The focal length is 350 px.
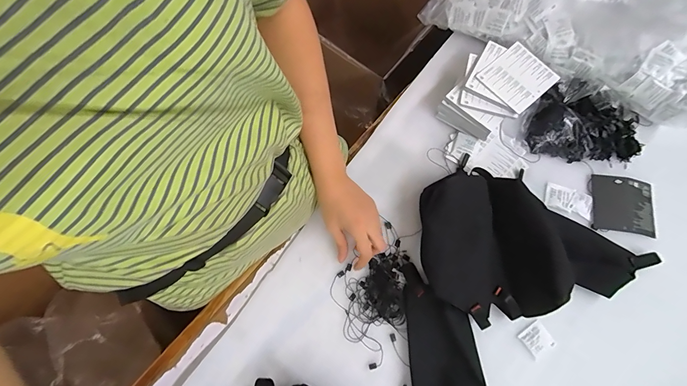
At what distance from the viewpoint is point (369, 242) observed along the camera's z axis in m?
0.479

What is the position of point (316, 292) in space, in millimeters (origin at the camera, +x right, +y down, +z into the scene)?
(-39, 145, 513)

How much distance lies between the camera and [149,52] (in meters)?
0.192

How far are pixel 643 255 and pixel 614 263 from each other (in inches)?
2.12

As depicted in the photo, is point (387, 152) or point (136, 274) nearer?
point (136, 274)

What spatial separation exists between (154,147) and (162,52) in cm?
6.2

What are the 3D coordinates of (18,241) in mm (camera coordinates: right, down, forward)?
(-176, 26, 190)

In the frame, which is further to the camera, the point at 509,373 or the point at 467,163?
the point at 467,163

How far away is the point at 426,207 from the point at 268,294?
10.38 inches

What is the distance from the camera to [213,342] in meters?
0.490

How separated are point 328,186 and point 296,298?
174mm

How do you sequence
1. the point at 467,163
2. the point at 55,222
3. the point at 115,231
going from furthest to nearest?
the point at 467,163, the point at 115,231, the point at 55,222

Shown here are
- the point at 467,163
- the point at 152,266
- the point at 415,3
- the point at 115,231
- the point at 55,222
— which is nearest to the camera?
the point at 55,222

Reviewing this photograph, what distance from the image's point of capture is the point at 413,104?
0.603 metres

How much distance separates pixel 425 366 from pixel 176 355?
34.2cm

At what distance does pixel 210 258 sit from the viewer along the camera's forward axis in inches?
15.13

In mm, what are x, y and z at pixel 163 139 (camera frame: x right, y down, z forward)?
(-117, -35, 229)

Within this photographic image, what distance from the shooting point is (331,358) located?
0.485 m

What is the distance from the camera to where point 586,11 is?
592mm

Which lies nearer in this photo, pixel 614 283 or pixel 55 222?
pixel 55 222

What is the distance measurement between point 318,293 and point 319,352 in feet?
0.259

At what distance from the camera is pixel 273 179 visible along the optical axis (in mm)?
381

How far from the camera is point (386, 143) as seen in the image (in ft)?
1.907
